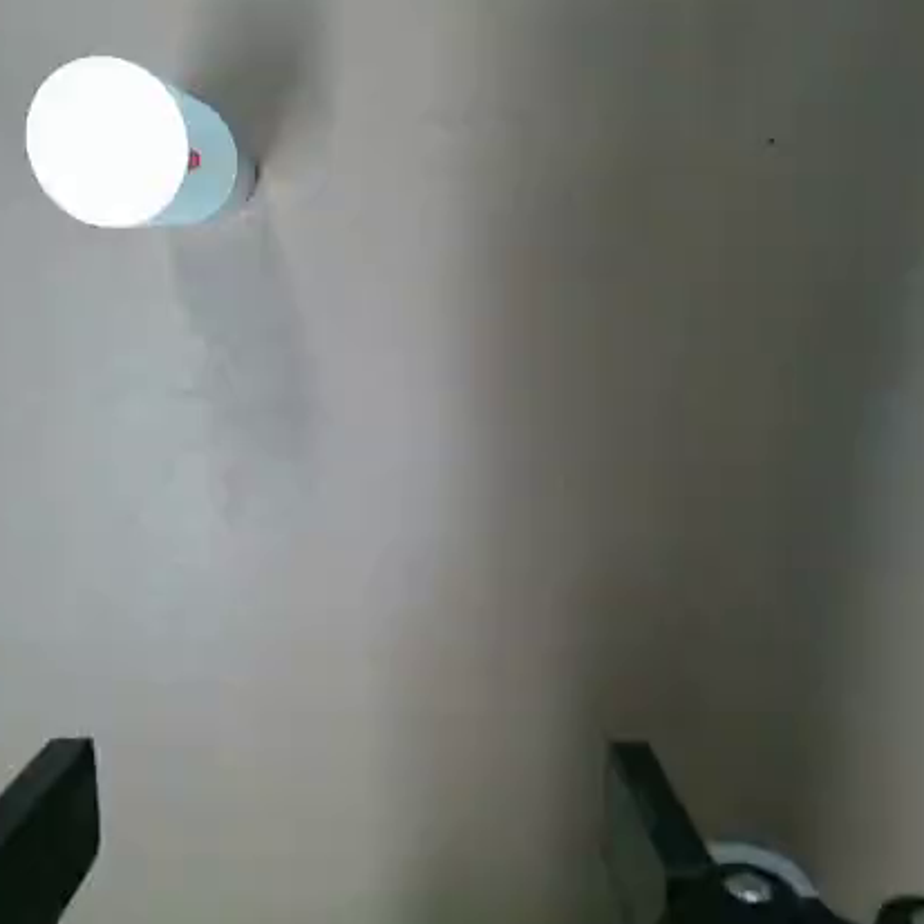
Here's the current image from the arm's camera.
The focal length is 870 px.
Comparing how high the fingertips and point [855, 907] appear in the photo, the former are higher.
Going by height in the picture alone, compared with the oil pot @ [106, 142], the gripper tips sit lower.
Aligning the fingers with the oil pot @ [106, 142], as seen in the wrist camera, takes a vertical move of 6 in up.
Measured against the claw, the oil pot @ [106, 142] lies left.
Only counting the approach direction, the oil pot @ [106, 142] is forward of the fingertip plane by 7 in.
